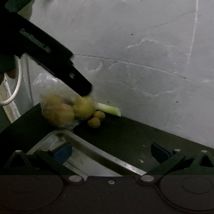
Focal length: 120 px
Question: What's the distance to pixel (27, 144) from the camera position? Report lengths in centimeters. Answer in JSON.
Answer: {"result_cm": 22.9}

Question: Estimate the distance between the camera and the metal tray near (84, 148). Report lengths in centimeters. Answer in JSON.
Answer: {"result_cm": 22.5}

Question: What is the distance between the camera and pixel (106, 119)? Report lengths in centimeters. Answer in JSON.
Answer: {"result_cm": 30.9}

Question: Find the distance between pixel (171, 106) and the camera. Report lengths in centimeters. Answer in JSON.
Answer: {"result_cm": 23.7}

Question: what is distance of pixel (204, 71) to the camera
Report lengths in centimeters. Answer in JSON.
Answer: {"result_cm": 16.7}

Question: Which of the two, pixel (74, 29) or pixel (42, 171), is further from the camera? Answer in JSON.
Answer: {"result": "pixel (74, 29)"}

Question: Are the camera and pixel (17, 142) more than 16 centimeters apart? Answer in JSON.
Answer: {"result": true}

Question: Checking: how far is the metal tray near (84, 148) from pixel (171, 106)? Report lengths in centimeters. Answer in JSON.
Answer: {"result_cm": 20.1}

